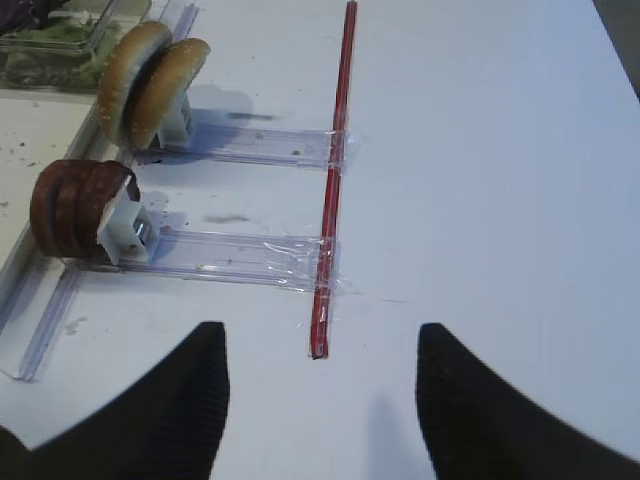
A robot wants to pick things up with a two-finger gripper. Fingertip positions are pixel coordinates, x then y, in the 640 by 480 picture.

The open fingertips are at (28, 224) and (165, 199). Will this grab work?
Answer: Yes

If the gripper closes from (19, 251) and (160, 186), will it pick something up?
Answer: Yes

